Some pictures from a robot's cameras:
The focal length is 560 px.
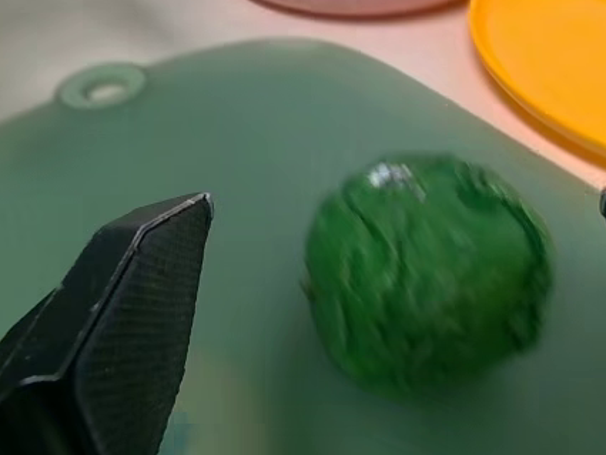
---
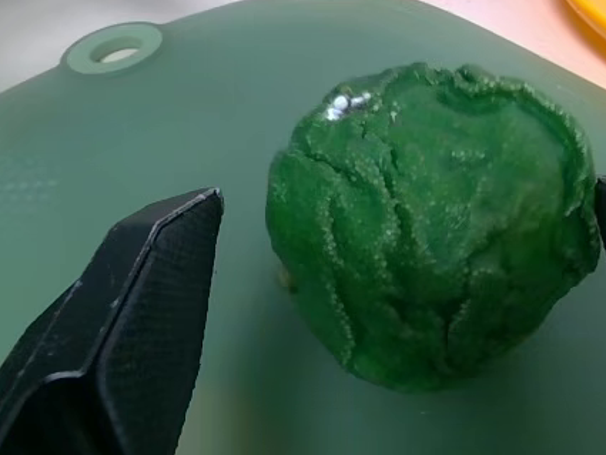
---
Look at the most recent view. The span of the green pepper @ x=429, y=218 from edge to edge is 5.5 cm.
